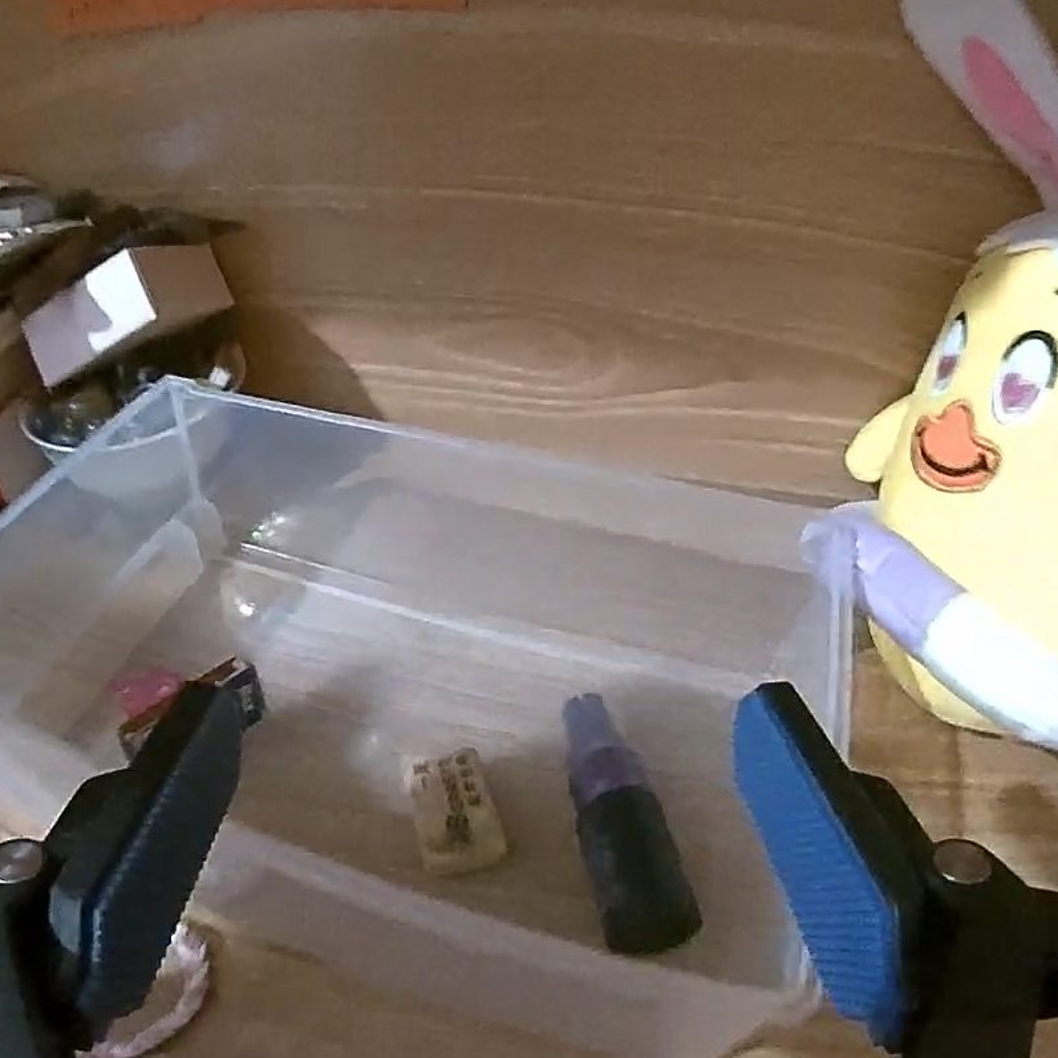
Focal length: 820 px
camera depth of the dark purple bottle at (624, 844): 0.203 m
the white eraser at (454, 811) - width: 0.024 m
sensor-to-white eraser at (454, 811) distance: 0.227 m
